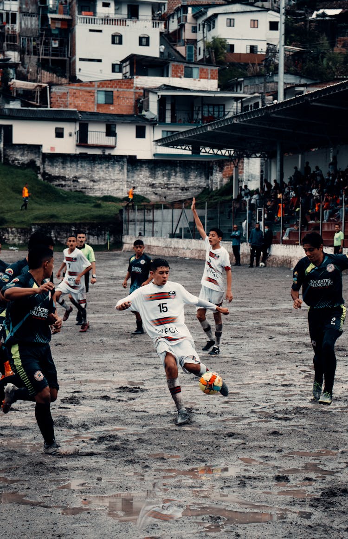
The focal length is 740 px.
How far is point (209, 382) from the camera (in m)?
7.762
